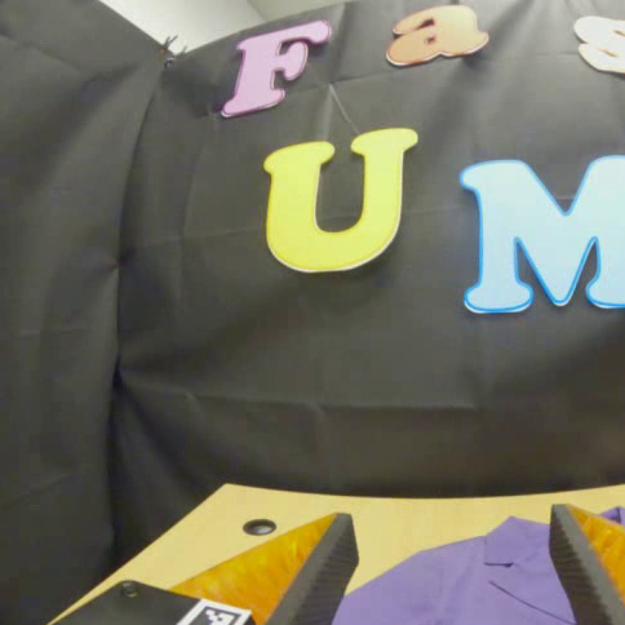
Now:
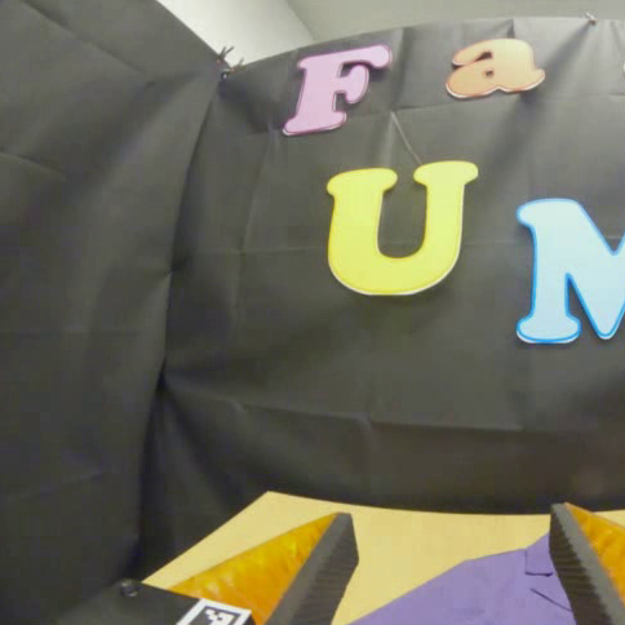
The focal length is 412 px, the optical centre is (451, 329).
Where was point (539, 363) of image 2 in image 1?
[490, 335]
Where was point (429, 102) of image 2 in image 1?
[368, 72]
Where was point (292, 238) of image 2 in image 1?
[231, 220]
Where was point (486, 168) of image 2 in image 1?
[426, 134]
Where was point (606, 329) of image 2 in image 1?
[560, 295]
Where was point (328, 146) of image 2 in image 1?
[266, 124]
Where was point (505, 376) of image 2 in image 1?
[455, 351]
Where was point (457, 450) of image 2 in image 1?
[411, 431]
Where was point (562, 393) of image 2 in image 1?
[517, 366]
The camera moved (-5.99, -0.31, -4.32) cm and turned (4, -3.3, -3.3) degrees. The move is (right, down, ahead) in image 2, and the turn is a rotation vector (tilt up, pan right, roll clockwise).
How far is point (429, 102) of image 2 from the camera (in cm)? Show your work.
Match in image 1: (368, 72)
Lens distortion: too large to triangulate
Depth ≈ 92.2 cm
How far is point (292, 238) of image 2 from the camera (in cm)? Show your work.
Match in image 1: (231, 220)
Lens distortion: too large to triangulate
Depth ≈ 90.7 cm
